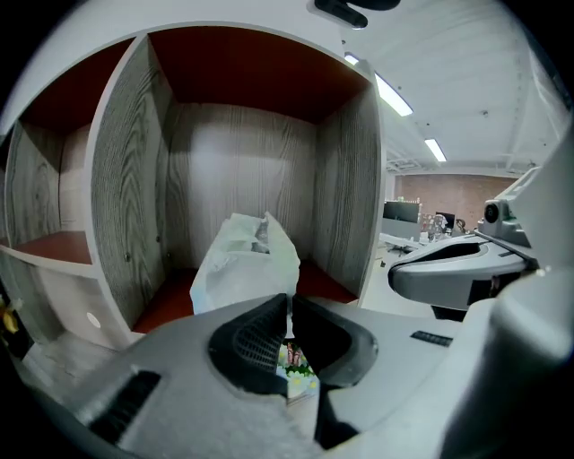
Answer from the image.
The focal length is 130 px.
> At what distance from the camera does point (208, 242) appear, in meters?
0.189 meters
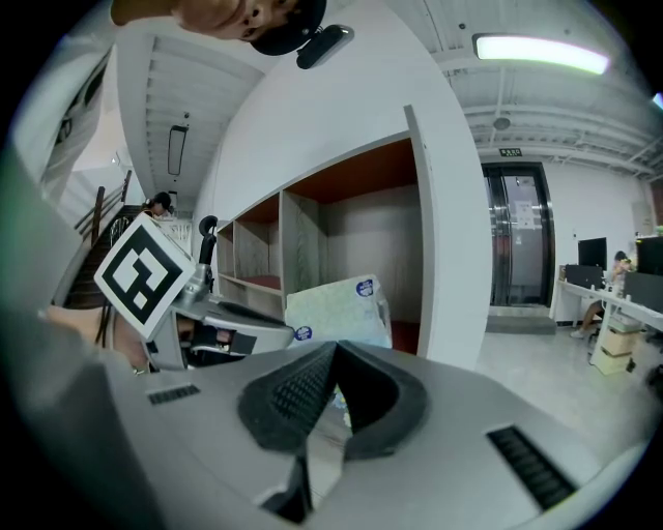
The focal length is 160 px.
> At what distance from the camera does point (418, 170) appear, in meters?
0.136 meters
